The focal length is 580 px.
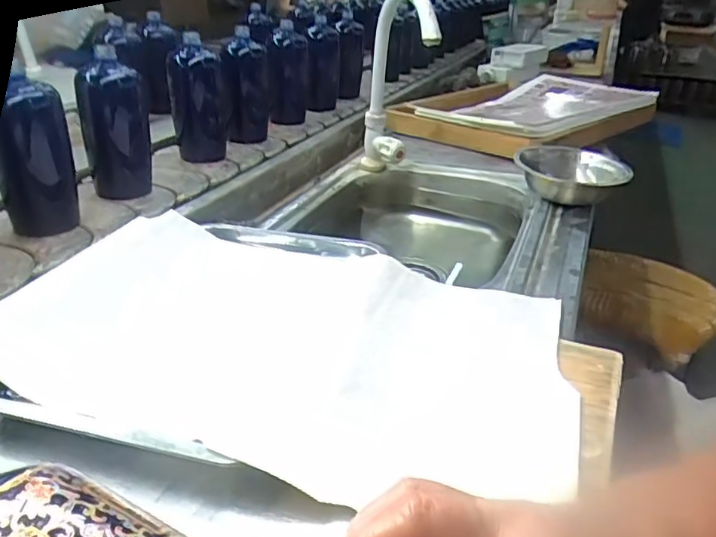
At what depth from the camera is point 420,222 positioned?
94.3cm

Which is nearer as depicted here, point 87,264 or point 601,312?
point 87,264

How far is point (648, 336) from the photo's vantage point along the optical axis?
1.020 m

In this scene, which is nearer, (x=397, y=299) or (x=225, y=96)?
(x=397, y=299)

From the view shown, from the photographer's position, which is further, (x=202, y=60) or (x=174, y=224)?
(x=202, y=60)

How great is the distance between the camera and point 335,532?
1.229 feet

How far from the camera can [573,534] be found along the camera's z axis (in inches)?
8.82

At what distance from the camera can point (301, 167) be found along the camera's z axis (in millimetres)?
1024

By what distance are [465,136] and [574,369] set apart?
2.324ft

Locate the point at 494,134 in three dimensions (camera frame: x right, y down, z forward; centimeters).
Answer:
(25.3, -24.9, 107.5)

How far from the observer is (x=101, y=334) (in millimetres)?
608

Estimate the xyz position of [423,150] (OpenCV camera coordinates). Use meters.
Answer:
(0.126, -0.227, 1.114)

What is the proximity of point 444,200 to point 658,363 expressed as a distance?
473mm

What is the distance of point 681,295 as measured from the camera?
3.703 ft

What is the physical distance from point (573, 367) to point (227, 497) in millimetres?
297

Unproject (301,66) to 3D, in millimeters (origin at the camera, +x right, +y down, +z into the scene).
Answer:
(-121, -428, 1229)

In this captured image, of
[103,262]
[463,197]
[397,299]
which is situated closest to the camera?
[397,299]

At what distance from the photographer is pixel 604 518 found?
24.7 cm

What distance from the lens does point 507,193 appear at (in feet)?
3.116

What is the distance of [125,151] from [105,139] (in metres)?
0.029

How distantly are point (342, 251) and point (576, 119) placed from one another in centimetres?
68.0

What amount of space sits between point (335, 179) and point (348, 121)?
31.4 centimetres

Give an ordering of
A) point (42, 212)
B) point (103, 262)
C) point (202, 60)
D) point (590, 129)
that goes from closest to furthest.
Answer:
point (103, 262), point (42, 212), point (202, 60), point (590, 129)
